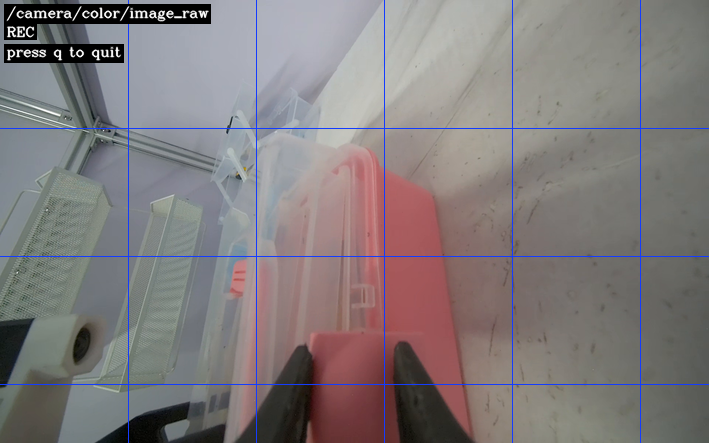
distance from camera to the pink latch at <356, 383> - 0.084 meters
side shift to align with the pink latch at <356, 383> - right by 0.002 meters
